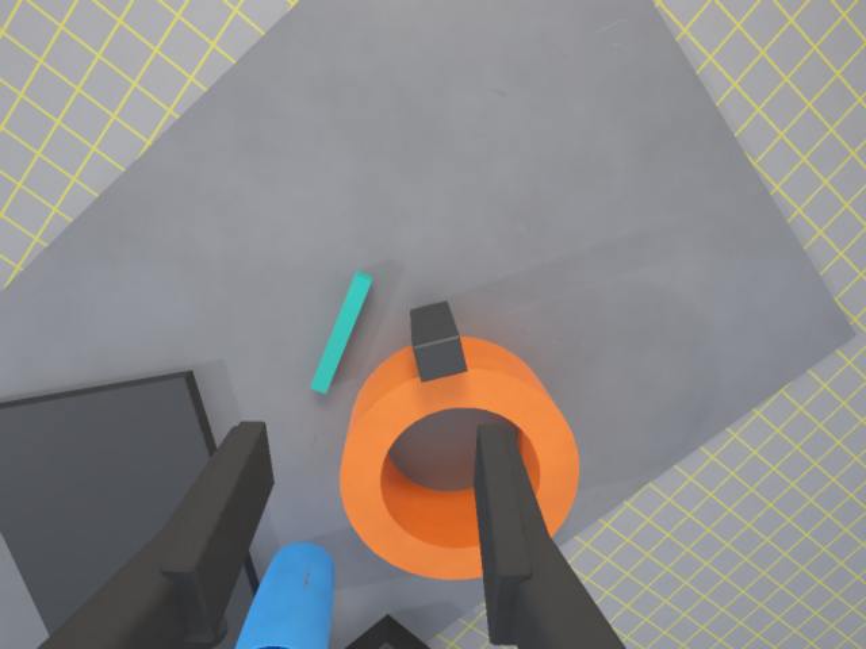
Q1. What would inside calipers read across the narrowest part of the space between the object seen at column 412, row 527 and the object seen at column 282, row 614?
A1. 5cm

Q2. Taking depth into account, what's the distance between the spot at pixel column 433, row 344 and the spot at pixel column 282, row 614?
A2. 16cm

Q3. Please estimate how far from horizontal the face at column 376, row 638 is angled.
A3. 90 degrees

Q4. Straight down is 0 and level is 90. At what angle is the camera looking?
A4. 16 degrees

